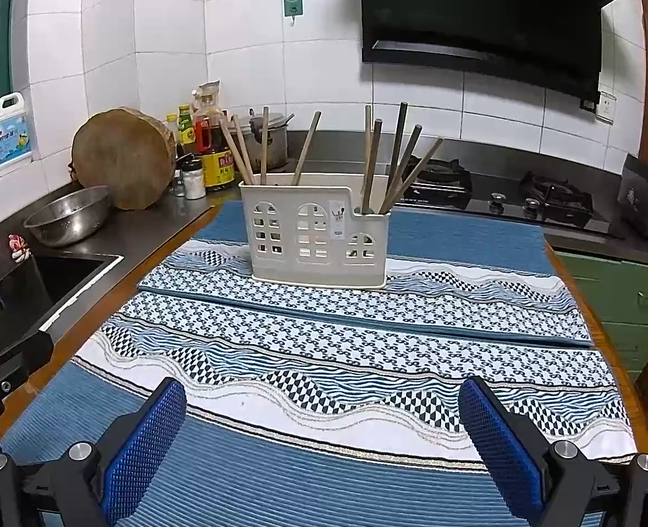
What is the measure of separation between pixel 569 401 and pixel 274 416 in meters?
0.312

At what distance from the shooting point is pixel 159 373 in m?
0.332

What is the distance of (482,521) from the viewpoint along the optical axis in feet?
0.609

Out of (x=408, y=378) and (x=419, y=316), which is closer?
(x=408, y=378)

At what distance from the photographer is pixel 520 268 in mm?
502

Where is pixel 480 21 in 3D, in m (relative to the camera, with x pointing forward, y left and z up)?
(0.831, -0.522, 0.820)

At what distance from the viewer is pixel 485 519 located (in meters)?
0.187

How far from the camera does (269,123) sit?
1.038 meters

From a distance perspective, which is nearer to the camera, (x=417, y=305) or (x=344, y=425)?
(x=344, y=425)

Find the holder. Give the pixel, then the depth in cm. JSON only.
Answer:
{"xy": [316, 241], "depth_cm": 43.9}

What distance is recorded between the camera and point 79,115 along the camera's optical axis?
2.787 ft

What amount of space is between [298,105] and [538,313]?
3.624 feet

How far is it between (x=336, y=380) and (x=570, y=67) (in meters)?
1.297

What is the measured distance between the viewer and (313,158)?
4.123ft

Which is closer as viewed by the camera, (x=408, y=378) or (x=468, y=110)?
(x=408, y=378)

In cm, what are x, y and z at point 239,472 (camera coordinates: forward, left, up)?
(23.8, 7.1, -17.4)

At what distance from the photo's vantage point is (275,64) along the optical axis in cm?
111.9

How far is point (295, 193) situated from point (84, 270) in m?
0.501
